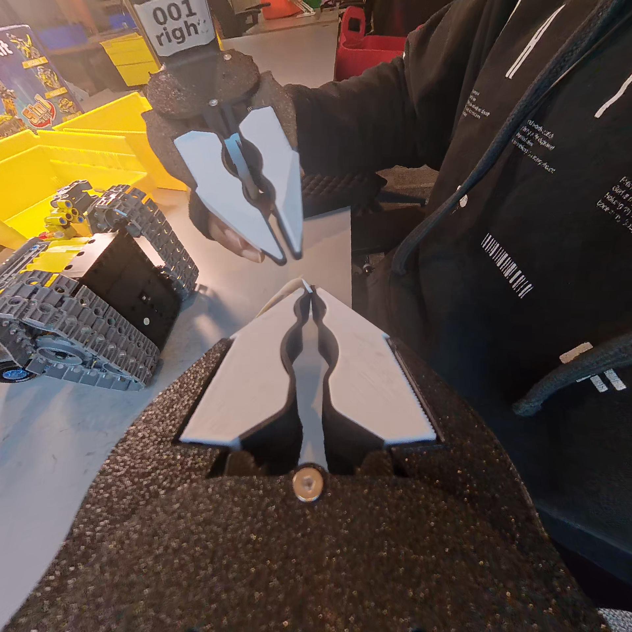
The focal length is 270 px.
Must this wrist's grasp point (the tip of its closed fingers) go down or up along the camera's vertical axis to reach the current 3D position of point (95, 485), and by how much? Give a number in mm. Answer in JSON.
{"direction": "down", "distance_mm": 51}

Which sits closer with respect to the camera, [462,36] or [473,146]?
[473,146]

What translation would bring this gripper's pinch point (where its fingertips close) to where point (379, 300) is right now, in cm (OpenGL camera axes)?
(6.2, 0.1, -10.9)

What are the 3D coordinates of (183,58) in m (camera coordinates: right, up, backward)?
(-0.087, 0.169, -0.174)

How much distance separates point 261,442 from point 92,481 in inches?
9.45

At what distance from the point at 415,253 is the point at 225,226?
0.165 metres

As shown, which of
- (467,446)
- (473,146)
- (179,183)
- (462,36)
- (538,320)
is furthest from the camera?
(179,183)

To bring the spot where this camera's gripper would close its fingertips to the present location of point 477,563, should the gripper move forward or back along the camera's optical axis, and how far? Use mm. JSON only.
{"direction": "back", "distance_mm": 110}

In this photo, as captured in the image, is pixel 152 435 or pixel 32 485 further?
pixel 32 485

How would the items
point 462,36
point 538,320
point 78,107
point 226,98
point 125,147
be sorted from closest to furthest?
point 538,320 → point 226,98 → point 462,36 → point 125,147 → point 78,107

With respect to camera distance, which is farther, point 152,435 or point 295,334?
point 295,334

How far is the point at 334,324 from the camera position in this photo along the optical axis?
4.13 inches

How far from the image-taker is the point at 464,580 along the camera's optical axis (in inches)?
1.61

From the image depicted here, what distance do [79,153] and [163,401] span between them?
64.8 cm

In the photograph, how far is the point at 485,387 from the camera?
0.152 meters

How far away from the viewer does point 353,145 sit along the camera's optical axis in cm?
33.3

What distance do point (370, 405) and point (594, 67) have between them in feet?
0.630

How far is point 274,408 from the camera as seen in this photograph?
0.233 ft

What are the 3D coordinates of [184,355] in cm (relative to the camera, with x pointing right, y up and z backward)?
(-13.7, -4.1, -27.7)

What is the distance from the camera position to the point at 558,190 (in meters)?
0.134

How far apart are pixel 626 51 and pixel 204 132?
0.207 m

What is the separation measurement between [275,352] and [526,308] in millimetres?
140

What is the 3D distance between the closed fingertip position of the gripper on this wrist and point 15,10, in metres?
0.875

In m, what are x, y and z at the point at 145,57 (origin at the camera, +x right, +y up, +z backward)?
(-0.506, 0.768, -0.787)

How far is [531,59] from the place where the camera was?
0.162m

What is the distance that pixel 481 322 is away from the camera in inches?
6.50

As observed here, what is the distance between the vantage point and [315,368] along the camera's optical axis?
0.824ft
